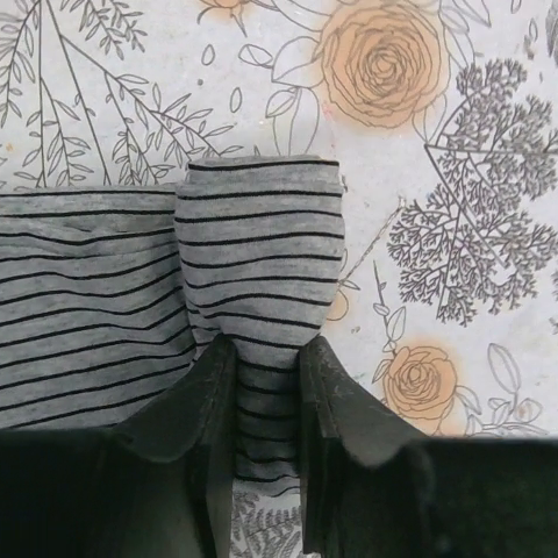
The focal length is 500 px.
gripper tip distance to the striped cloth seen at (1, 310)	3 inches.
